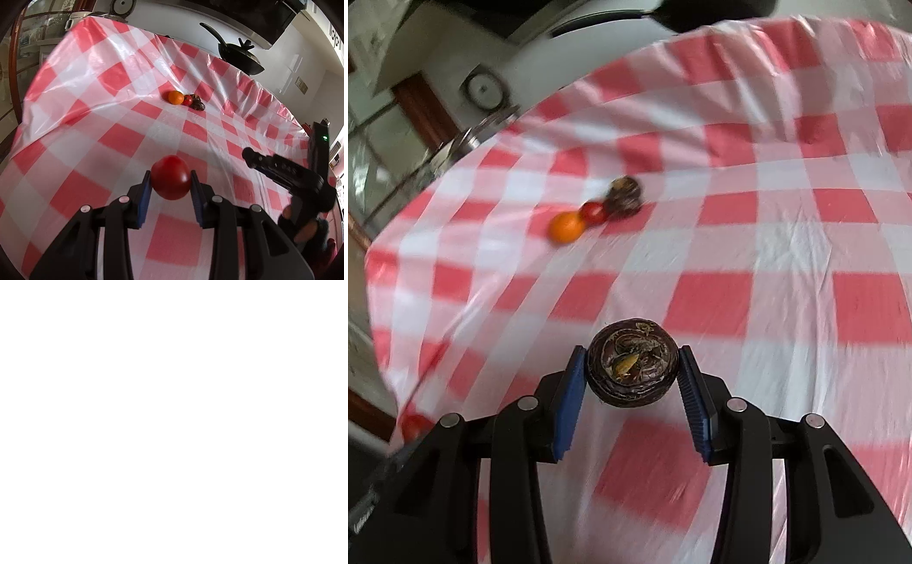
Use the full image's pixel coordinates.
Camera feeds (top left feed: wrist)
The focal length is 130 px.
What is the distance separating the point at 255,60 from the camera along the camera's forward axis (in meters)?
0.477

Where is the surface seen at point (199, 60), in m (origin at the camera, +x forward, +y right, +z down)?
(0.366, 0.093, -0.264)

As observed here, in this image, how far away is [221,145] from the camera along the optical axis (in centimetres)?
28.1

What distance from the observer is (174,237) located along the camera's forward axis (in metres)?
0.114

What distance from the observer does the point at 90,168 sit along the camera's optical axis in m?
0.135

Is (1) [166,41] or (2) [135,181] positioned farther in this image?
(1) [166,41]

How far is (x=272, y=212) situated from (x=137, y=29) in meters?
0.522

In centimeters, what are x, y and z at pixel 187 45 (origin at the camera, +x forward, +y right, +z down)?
(34.5, 5.4, -31.6)

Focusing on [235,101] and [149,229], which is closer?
[149,229]

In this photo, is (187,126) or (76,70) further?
(187,126)

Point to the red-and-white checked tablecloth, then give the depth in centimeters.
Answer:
[120, 137], 19.0 centimeters

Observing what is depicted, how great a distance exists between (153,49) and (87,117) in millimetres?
251

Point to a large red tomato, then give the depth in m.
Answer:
(170,177), 0.099 m

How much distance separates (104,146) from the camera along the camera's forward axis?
0.167 metres

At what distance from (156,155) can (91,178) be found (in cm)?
9.7

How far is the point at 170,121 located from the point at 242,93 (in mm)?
300

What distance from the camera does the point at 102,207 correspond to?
0.074 metres

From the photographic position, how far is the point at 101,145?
16.6 centimetres

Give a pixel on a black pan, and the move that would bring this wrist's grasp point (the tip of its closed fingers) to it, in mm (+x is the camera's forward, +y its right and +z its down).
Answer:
(239,56), offset (356, 331, -454)

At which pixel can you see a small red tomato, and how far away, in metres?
[187,99], 0.350 metres

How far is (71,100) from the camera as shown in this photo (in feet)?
0.511

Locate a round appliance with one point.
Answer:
(123, 5)
